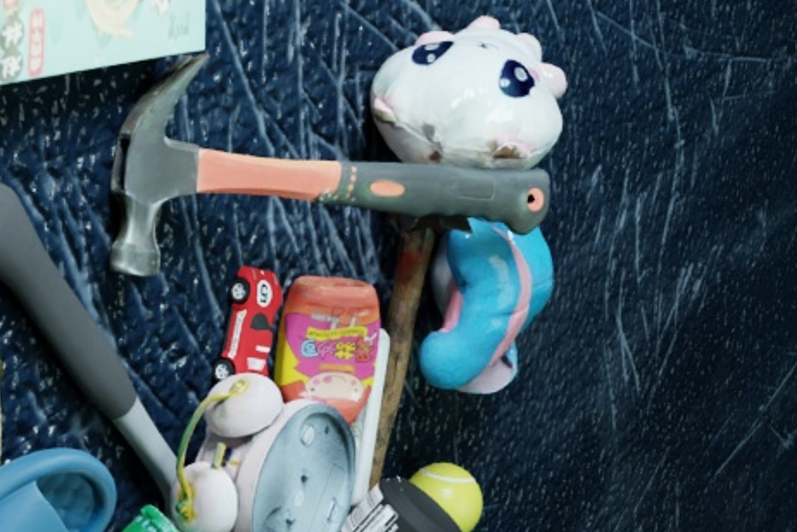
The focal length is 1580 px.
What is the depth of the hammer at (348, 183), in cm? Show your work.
Edges: (116, 236), (550, 186)
Physical size parallel to the image plane ~ 28.1 cm
Size in pixels = sqrt((550 - 116)**2 + (236 - 186)**2) = 437 px
Distance = focal length * physical size / size in pixels = 1580 * 28.1 / 437 = 101.6 cm
